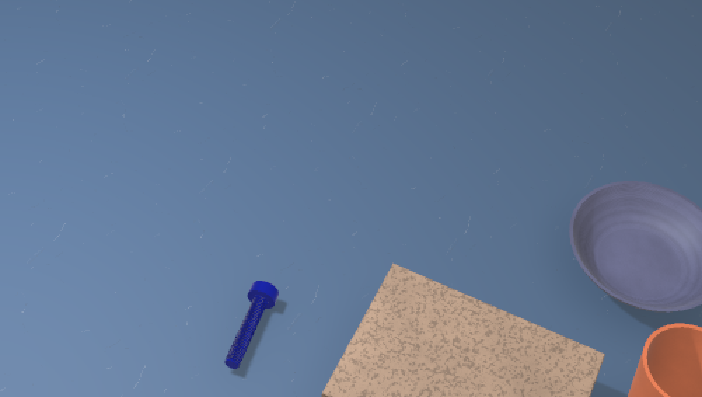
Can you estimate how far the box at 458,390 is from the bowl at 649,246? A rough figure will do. 10 inches.
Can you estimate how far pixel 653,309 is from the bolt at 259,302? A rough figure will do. 12 inches.
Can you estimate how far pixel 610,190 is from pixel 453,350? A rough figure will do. 9 inches.
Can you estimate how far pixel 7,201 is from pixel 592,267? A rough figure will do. 19 inches.
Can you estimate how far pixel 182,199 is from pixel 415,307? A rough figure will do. 9 inches.
